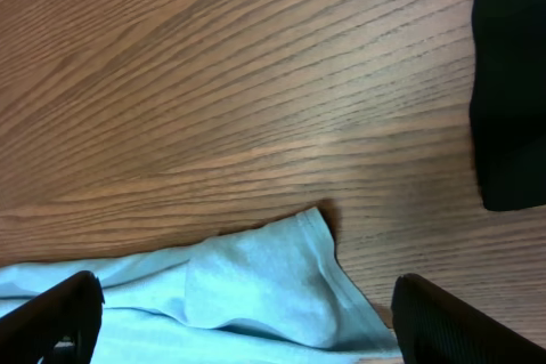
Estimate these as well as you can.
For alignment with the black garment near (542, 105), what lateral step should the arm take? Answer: Right 15.8 cm.
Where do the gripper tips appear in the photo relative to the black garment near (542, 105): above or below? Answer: Below.
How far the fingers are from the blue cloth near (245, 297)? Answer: 17.4 cm.
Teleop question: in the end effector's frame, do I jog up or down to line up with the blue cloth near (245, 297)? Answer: Down.
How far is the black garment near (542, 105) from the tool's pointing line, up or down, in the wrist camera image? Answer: Up 1.5 cm.
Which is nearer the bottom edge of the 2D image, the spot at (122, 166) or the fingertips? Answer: The fingertips.
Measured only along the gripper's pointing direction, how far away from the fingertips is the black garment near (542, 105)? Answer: 12.0 cm.
